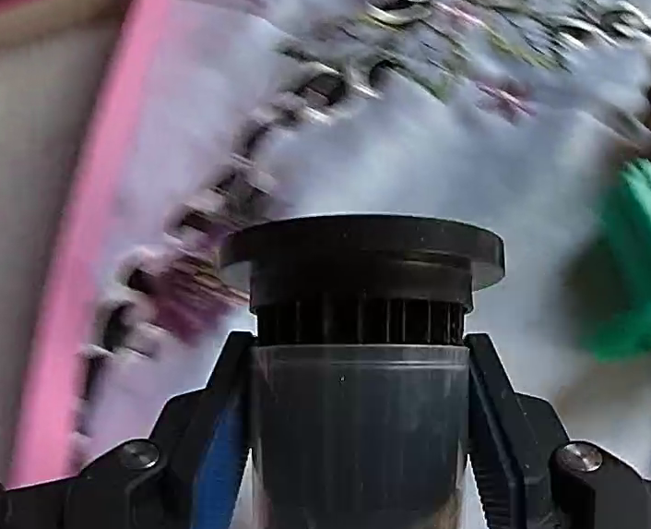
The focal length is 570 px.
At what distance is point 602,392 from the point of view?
0.573 feet

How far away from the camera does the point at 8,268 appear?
0.224 metres

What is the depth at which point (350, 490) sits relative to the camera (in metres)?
0.089

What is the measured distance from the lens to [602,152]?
0.217 m

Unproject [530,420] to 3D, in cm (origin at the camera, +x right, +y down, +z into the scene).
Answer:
(3.4, 2.7, 8.8)

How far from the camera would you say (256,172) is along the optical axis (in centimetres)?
23.1

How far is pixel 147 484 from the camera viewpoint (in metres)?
0.076

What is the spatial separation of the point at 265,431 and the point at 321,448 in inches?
0.49

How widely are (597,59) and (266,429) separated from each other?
0.239 metres

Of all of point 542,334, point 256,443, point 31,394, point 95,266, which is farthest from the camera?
point 95,266

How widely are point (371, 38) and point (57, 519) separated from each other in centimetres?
24.9

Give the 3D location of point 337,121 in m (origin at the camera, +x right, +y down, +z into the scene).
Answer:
(0.005, -0.061, 0.238)

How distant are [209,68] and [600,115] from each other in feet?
0.625

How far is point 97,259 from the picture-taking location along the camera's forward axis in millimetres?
218

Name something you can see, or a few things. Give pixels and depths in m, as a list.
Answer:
- black-capped dark jar (361, 384): 0.091 m
- flowered tablecloth (454, 33): 0.257 m
- tray (85, 273): 0.205 m

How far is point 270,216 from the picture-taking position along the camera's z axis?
0.218 m

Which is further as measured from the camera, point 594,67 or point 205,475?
point 594,67

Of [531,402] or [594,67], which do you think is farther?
[594,67]
